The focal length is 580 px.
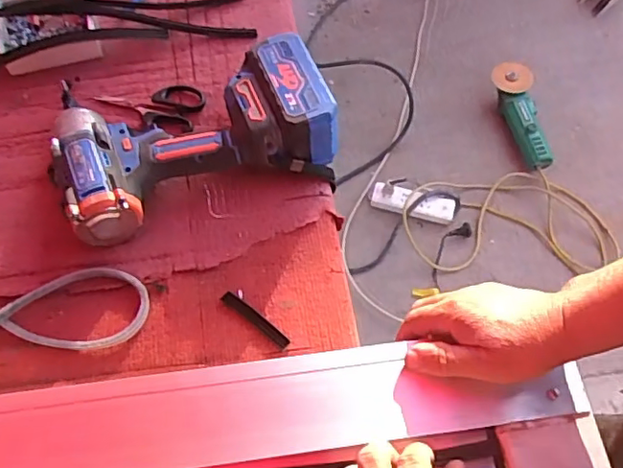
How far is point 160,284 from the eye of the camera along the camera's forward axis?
1.670ft

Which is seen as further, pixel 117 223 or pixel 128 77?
pixel 128 77

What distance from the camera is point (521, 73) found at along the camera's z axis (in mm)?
1463

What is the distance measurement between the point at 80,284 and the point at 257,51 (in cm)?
26.2

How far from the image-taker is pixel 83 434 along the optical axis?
42.5 cm

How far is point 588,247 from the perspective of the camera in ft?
4.364

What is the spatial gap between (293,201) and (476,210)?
2.948ft

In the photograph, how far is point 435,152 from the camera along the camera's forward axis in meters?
1.436

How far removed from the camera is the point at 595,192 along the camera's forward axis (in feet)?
4.542

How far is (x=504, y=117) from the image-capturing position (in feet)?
4.818

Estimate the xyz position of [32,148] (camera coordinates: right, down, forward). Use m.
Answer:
(-0.275, -0.084, 0.571)

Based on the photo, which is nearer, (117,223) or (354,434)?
(354,434)

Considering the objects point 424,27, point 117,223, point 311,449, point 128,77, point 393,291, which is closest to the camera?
point 311,449

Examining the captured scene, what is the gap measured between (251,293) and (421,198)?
0.890 m

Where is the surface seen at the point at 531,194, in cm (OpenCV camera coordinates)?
(52.1, -9.4, 137.5)

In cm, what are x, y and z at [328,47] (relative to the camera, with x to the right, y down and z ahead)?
(4.6, -51.0, 158.9)

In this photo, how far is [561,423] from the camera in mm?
434

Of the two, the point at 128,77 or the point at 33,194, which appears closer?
the point at 33,194

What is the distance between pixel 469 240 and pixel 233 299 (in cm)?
92.1

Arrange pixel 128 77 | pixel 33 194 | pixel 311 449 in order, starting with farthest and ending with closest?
pixel 128 77
pixel 33 194
pixel 311 449

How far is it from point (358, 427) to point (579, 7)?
1.672 m

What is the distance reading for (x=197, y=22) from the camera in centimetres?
65.7

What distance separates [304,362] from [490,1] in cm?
158.1
